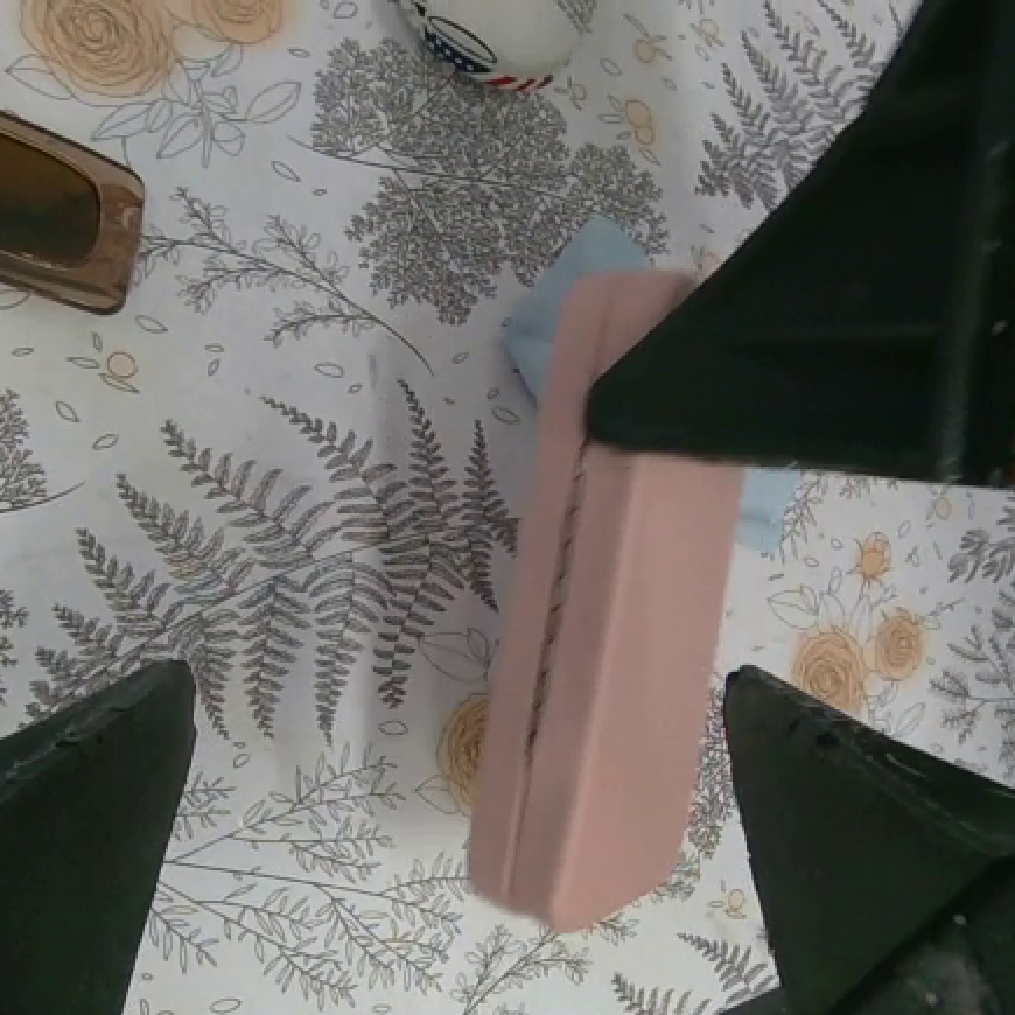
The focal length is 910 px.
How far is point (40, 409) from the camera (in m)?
0.237
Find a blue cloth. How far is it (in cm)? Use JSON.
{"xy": [598, 250], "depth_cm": 31.3}
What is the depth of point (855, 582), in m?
0.361
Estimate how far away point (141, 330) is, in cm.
24.8
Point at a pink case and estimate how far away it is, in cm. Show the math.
Location: (598, 677)
Edge pixels: (562, 930), (664, 273)
Span in the image = √((664 - 562)² + (930 - 273)²) = 665 px
Real span ≈ 14.8 cm
Depth = focal length · real span / span in the image = 910 · 14.8 / 665 = 20.3 cm
